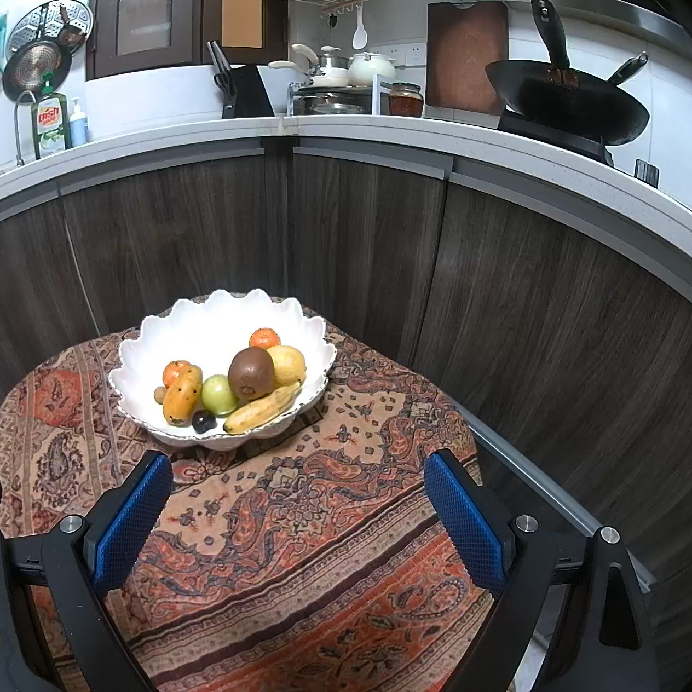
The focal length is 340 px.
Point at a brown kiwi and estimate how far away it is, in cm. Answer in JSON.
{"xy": [251, 373], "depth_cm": 36.0}
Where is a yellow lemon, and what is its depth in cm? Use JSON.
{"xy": [289, 363], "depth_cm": 40.9}
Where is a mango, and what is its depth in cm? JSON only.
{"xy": [182, 396], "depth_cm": 36.5}
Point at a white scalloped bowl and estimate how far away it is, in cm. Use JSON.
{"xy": [161, 335], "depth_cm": 47.2}
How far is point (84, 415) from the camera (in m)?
0.399
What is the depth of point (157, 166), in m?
0.490
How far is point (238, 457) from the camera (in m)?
0.364
